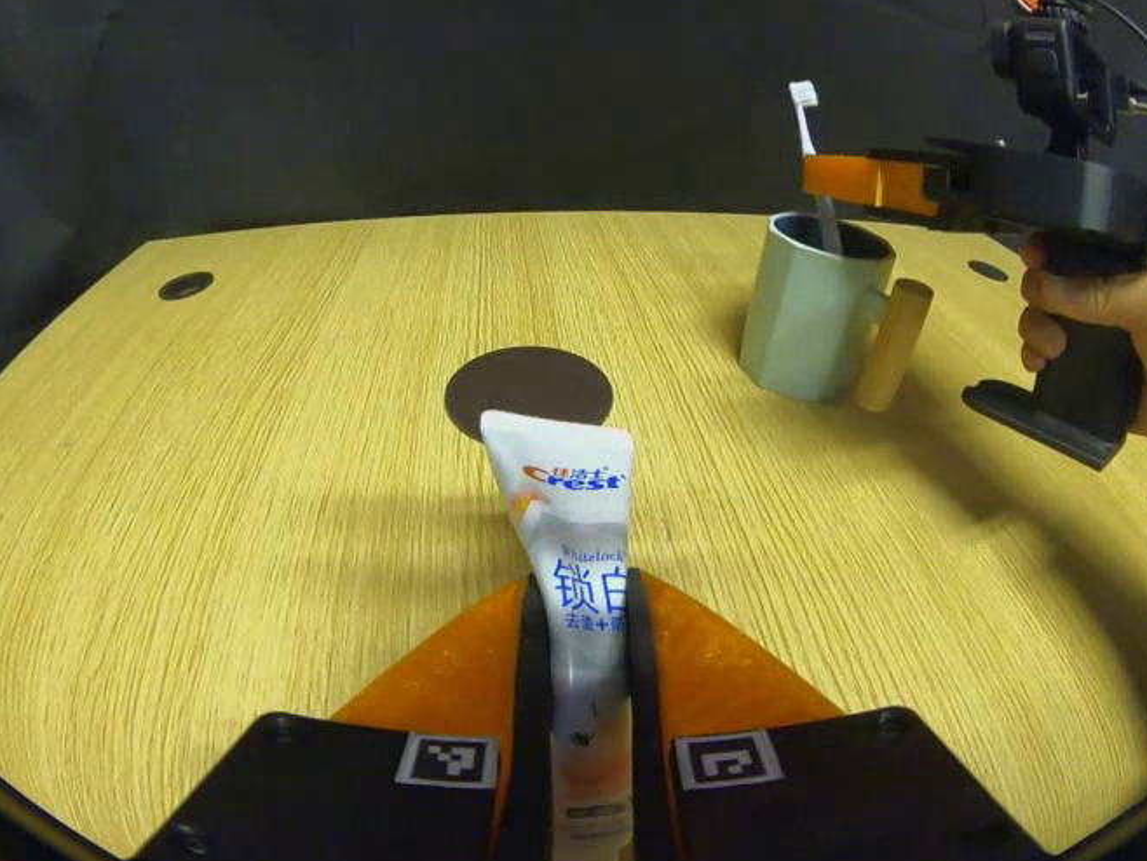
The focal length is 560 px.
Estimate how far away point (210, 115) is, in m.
0.462
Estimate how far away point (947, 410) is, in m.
0.336
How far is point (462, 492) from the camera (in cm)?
26.7
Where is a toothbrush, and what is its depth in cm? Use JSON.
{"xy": [828, 223], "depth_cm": 28.7}
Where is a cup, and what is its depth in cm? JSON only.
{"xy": [813, 349], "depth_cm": 31.6}
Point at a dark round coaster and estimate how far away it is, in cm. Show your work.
Position in the image: (525, 380)
Endpoints: (444, 399), (607, 378)
Span in the image = sqrt((607 - 444)^2 + (399 - 378)^2) = 164 px
True span ≈ 10.3 cm
Distance = focal length * true span / span in the image = 560 * 10.3 / 164 = 35.2 cm
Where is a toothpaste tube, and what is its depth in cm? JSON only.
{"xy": [556, 459], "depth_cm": 14.9}
